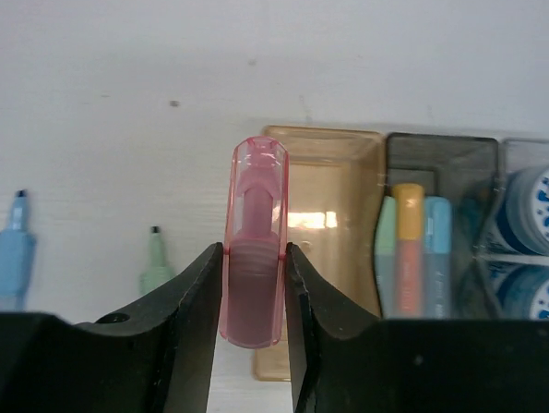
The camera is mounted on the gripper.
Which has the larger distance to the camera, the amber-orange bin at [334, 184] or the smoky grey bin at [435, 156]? The more distant is the amber-orange bin.
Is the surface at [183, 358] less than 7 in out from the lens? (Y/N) Y.
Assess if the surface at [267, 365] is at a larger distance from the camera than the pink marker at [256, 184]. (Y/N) Y.
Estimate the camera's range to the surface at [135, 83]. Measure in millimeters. The camera is 292 mm from the surface at [135, 83].
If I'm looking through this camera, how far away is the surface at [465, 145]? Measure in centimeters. I'd say 24.3 cm.
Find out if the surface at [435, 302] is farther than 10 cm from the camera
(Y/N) Y.
